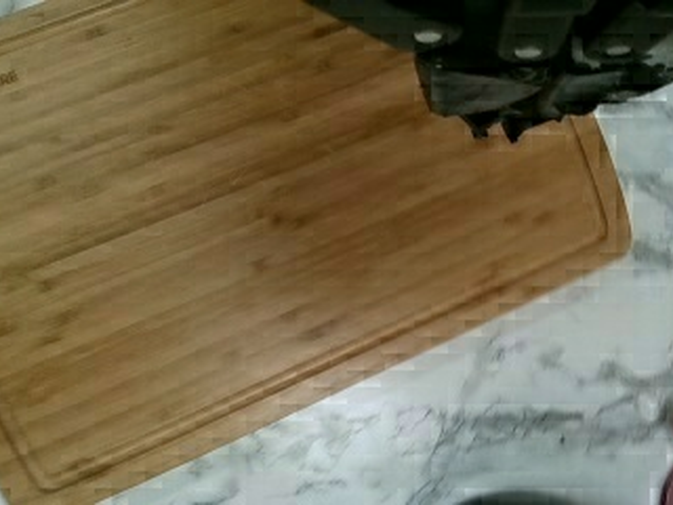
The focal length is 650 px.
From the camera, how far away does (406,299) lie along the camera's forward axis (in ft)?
1.31

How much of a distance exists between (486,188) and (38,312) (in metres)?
0.28

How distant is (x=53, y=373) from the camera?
1.291ft

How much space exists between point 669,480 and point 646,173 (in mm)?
207

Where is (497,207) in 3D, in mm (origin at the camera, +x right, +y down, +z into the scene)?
(102, -29, 406)

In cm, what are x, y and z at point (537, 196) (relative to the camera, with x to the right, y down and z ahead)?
(12.9, -3.6, 40.8)

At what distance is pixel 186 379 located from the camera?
1.291ft

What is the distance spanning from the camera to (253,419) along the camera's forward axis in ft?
1.30

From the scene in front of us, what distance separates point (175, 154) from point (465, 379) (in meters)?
0.23

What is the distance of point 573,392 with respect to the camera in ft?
1.37

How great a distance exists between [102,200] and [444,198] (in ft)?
0.69

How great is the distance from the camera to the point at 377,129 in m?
0.41

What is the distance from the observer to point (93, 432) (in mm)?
391

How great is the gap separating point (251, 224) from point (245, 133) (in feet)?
0.19

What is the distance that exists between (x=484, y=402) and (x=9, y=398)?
0.28m

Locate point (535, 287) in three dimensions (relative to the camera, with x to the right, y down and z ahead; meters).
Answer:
(0.126, 0.022, 0.403)

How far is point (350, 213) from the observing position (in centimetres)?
40.4

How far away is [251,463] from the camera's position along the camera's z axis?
405 mm
